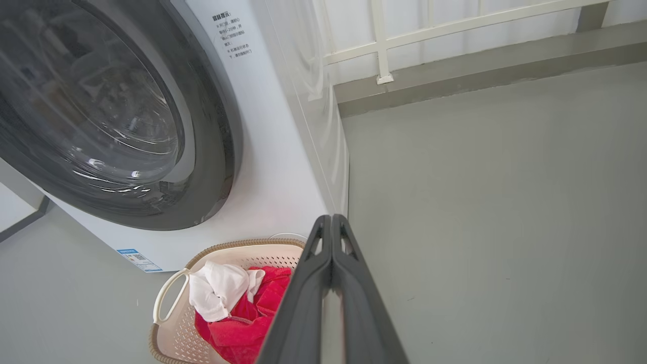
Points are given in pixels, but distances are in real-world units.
* **Euclidean the point at [225, 76]–the point at [55, 167]:** 41.0 centimeters
* **the point at [55, 167] distance from viewpoint:** 44.1 centimeters
* **depth difference (the point at [133, 329] farther than the point at [237, 203]):** 13.0 centimeters
* **the point at [133, 279] camera distance:** 75.3 centimeters
* **estimated depth of the point at [166, 69]:** 29.7 centimeters
* **the point at [225, 76] distance to camera:** 31.8 centimeters
